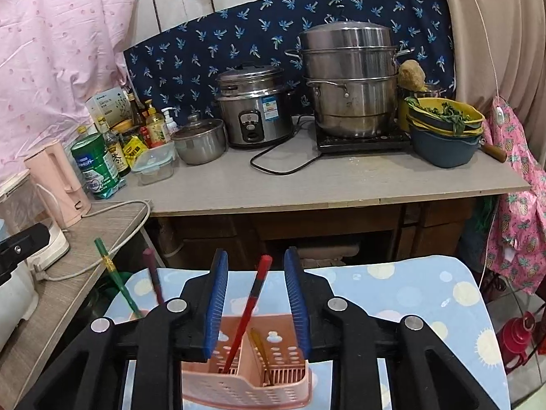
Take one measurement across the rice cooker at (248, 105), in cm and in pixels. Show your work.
True size: about 23.1 cm
Endpoints: (220, 108), (289, 103)
Size in the image = sqrt((289 - 220)^2 + (108 - 103)^2) = 69 px
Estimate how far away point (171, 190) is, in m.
0.726
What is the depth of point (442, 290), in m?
0.312
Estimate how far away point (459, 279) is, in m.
0.314
